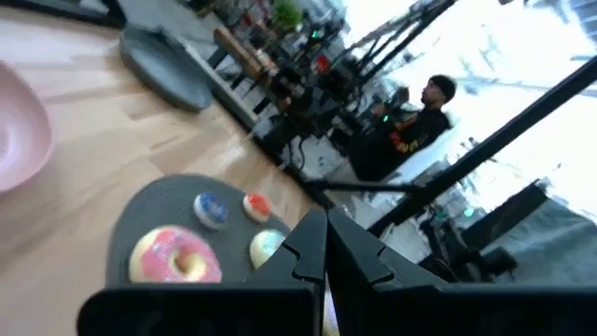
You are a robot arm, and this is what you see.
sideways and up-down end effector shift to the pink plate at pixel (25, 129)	9.8 in left / 0.0 in up
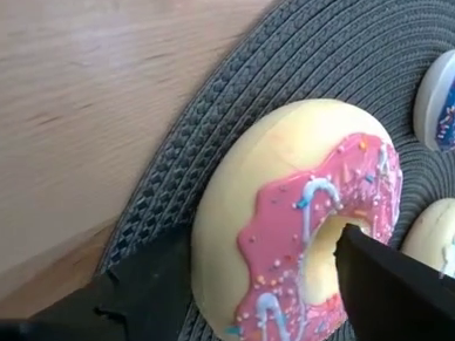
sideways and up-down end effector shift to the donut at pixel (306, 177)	0.3 in right / 0.9 in up
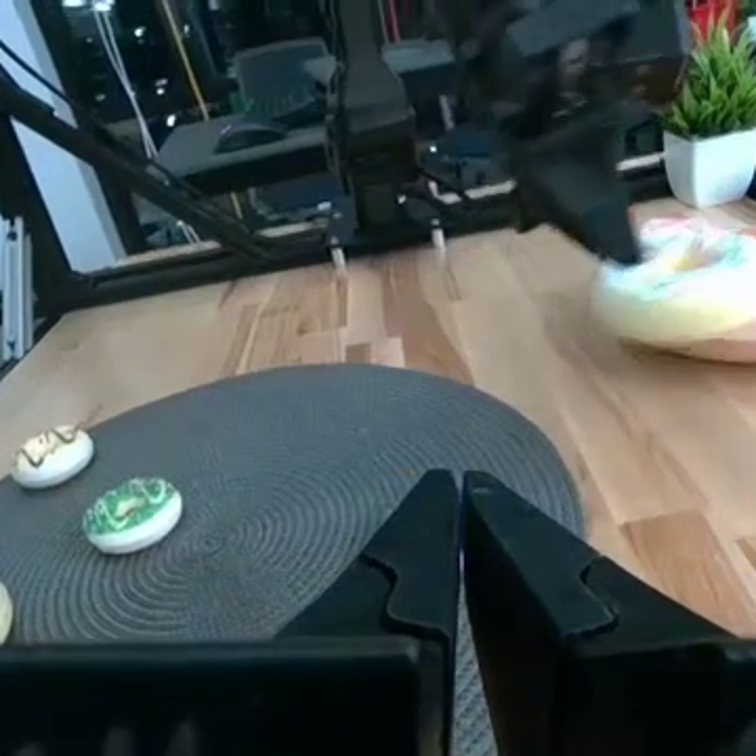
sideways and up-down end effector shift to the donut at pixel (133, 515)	6.0 in left / 5.5 in down
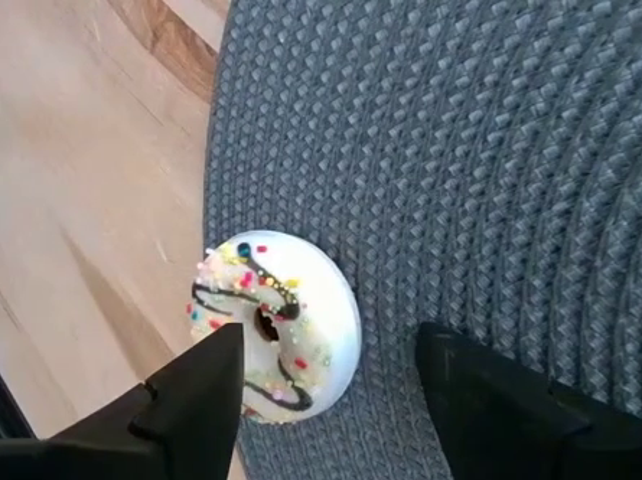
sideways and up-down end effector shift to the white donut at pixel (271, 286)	0.6 in left / 0.4 in up
